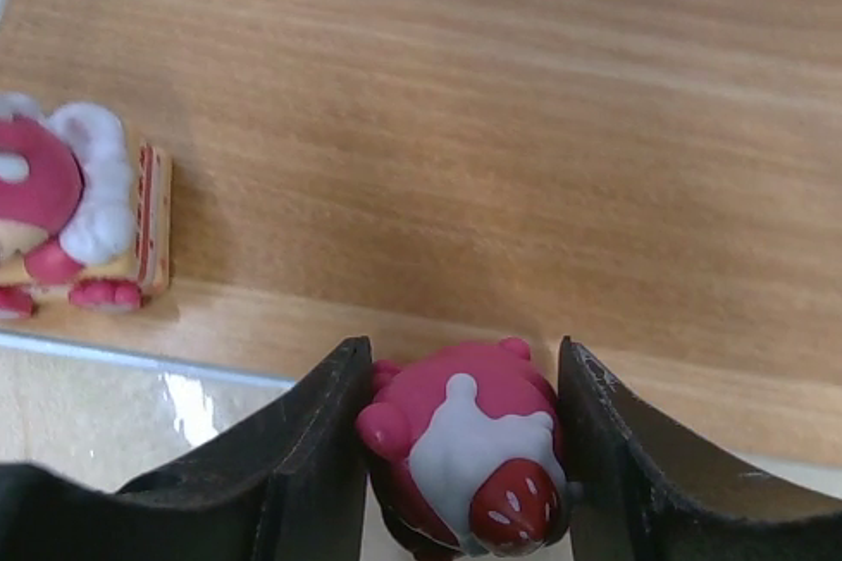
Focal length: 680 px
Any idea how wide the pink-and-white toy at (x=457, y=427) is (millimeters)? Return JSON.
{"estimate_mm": 32}
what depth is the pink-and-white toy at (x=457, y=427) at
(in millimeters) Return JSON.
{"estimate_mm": 110}
